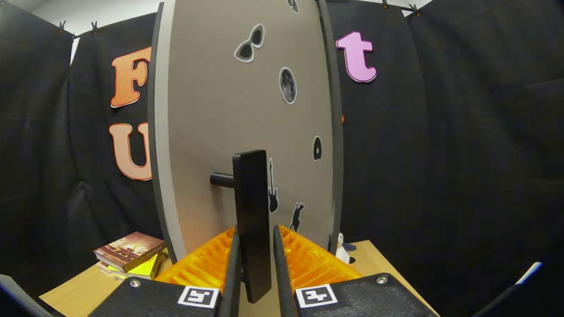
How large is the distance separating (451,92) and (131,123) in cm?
144.8

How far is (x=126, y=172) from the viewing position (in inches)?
34.95

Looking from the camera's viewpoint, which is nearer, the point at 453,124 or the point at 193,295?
the point at 193,295

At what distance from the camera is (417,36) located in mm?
897

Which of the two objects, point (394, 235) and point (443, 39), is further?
point (394, 235)

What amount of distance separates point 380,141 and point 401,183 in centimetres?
25.6

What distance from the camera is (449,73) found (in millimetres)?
775

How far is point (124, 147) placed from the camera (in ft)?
2.851

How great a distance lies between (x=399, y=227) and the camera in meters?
1.018

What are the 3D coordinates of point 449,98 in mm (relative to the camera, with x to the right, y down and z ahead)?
(776, -280, 815)

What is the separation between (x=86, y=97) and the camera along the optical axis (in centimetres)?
80.1

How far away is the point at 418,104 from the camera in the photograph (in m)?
0.936

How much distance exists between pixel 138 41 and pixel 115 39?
0.177m

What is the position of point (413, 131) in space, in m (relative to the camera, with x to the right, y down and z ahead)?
(0.625, -0.127, 0.954)

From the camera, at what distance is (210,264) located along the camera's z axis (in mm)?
101

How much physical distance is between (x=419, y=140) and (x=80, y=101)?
168.1 cm

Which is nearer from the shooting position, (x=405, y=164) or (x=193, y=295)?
(x=193, y=295)
